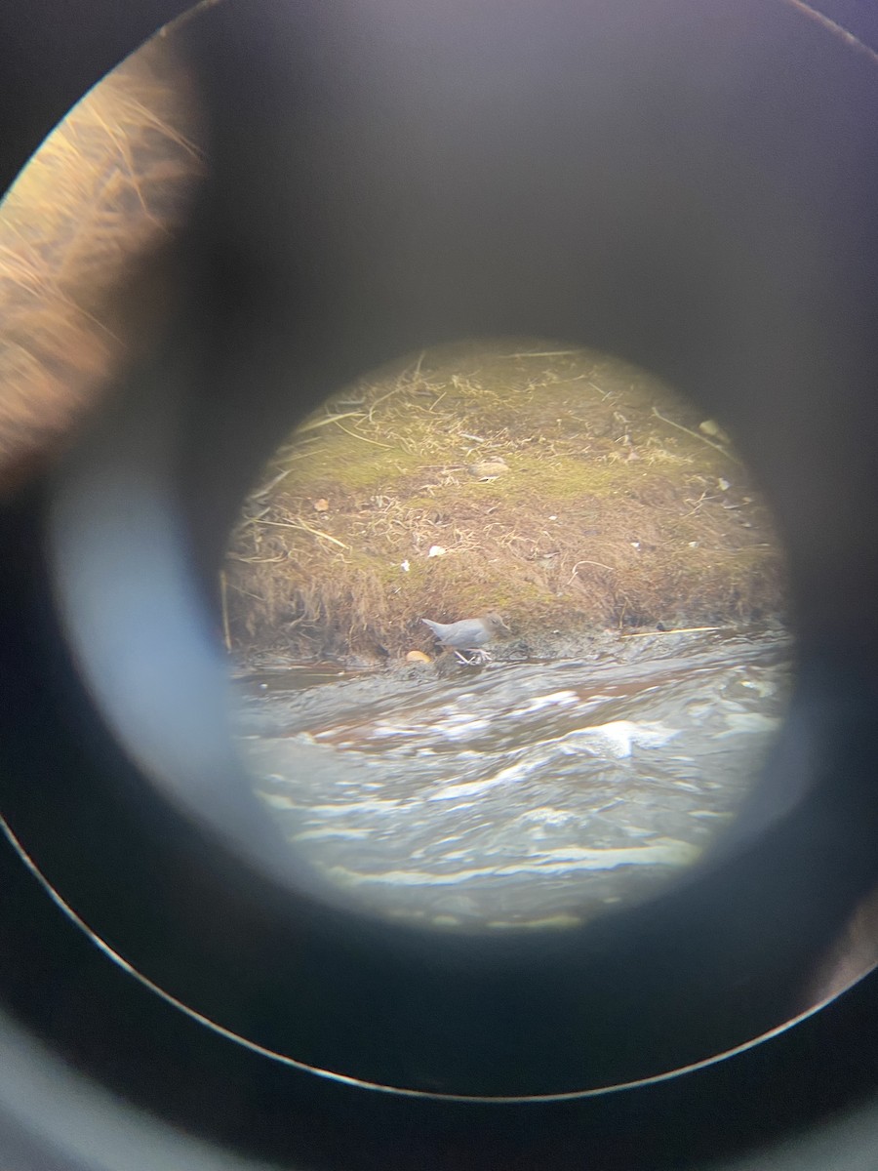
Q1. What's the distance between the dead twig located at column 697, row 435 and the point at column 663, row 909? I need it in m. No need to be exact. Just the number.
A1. 0.8

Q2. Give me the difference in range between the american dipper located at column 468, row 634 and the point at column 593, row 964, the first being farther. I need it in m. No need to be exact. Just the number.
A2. 0.3

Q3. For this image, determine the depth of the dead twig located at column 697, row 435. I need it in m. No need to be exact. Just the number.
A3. 1.9

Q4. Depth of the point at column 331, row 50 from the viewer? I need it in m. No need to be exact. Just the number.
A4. 1.5

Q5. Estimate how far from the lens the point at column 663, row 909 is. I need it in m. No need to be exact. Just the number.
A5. 1.7

